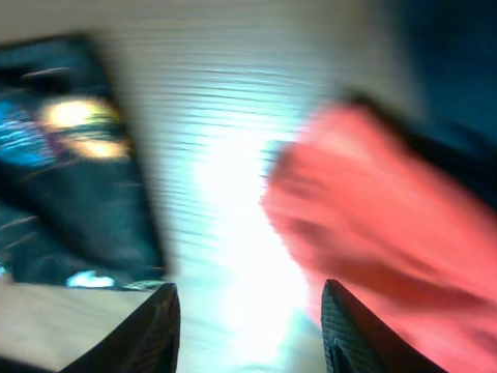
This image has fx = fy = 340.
**To blur out the black fabric at (36, 207) for privacy, which half of the image can stay sharp, right or left?**
right

**Which way should the cloth at (466, 278) slide to get farther from the centre of the photo, left or right?**
right

